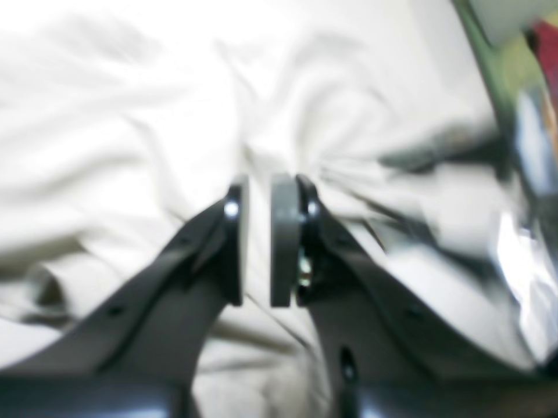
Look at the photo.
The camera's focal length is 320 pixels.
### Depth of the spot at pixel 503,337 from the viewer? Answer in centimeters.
Roughly 37.8 centimeters

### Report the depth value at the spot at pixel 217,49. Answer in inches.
Roughly 11.6 inches

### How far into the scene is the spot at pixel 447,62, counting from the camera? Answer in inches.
Roughly 18.8 inches

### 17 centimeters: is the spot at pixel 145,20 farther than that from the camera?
Yes

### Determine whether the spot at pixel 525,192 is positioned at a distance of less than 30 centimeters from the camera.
No

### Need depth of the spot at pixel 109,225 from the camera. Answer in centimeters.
Roughly 22.2 centimeters

